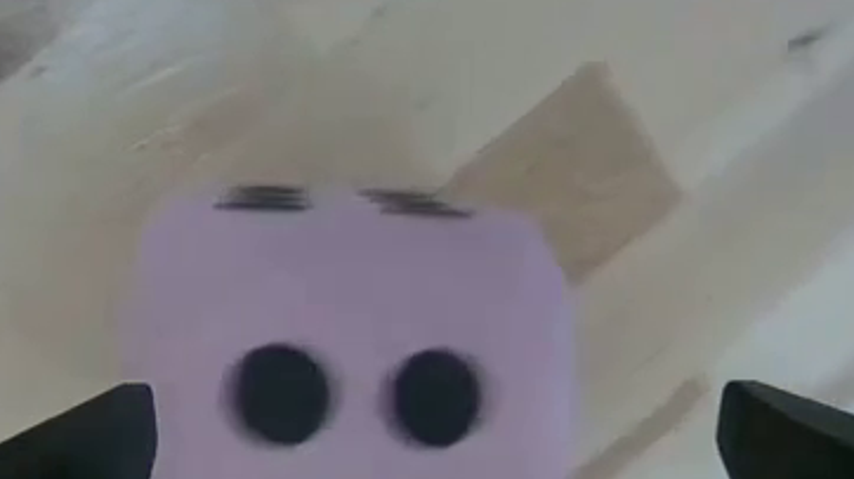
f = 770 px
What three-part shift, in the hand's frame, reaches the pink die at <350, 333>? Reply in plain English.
About 15 millimetres to the left, 6 millimetres up and 15 millimetres forward.
